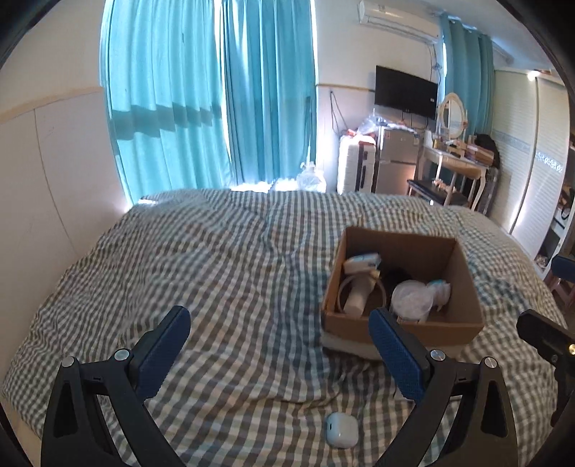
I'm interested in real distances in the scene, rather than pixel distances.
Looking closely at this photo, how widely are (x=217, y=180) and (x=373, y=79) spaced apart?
1.835 meters

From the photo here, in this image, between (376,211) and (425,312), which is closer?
(425,312)

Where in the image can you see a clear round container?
[412, 298]

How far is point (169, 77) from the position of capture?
933 mm

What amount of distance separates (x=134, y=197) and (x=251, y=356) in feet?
3.350

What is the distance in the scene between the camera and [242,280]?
391 mm

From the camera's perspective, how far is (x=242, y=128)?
206.3 cm

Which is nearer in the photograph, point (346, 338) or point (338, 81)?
point (346, 338)

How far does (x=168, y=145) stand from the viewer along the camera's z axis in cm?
110.7

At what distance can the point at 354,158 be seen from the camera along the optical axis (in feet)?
5.639

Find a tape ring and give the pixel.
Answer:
(345, 291)

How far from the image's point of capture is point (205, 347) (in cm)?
25.3

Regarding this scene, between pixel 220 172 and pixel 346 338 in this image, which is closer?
pixel 346 338

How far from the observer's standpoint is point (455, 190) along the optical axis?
1349 millimetres

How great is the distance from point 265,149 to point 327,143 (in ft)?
2.147

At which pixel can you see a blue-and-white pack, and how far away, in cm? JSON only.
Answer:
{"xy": [363, 260], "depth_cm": 32.3}

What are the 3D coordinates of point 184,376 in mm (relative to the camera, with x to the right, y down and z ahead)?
(-105, 145, 200)

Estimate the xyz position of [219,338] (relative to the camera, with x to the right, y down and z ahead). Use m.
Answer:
(-0.082, 0.126, 0.278)

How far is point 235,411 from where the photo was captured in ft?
0.622

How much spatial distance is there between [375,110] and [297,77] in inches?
33.20
